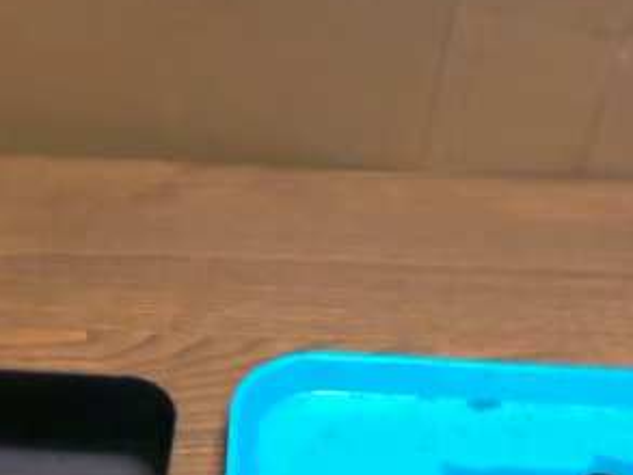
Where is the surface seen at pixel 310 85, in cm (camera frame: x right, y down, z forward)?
(-0.7, -12.6, 59.3)

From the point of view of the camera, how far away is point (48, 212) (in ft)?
1.665

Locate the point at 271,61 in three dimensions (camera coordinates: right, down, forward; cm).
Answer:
(-3.9, -14.4, 58.2)

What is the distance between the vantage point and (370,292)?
1.490 feet

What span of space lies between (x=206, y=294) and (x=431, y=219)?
203mm

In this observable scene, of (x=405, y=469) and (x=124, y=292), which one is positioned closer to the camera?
(x=405, y=469)

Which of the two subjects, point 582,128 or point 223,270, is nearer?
point 223,270

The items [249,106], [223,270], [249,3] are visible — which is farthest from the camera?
[249,106]

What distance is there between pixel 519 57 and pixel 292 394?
37.1 cm

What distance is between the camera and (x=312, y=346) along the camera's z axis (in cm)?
39.9

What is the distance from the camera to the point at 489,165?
64.2cm

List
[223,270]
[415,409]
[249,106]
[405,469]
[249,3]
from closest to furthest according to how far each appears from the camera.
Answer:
[405,469], [415,409], [223,270], [249,3], [249,106]

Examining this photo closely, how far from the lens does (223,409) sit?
34.5 cm

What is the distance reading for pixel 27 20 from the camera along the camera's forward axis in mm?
558

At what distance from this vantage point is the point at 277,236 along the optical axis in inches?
19.95

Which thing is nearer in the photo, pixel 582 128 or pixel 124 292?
pixel 124 292

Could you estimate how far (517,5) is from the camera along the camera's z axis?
0.569 m

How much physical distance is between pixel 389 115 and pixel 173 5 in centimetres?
20.1

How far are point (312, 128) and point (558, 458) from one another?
0.360 metres

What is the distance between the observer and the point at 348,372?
1.184 ft

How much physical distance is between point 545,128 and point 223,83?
0.276 m

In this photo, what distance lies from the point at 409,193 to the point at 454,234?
2.90 inches

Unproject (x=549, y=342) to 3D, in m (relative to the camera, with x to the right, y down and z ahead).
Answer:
(0.134, 0.061, 0.426)
